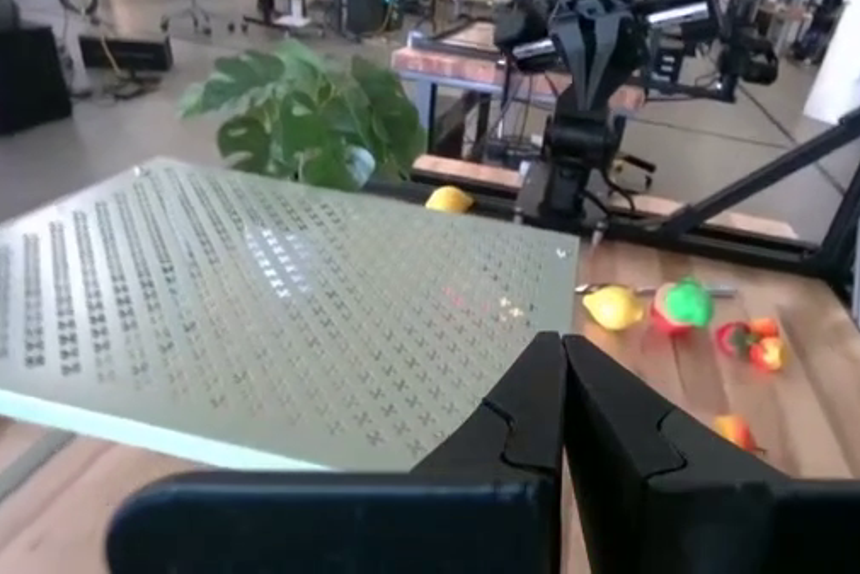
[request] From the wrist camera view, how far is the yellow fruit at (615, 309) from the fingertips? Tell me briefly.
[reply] 44.5 cm from the fingertips.
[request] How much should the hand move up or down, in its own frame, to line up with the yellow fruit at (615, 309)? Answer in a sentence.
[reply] Go 16.5 cm down.
